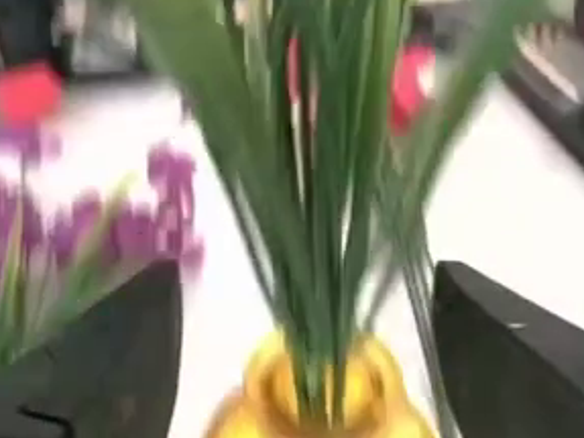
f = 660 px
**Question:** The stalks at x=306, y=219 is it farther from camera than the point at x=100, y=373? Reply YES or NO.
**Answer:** YES

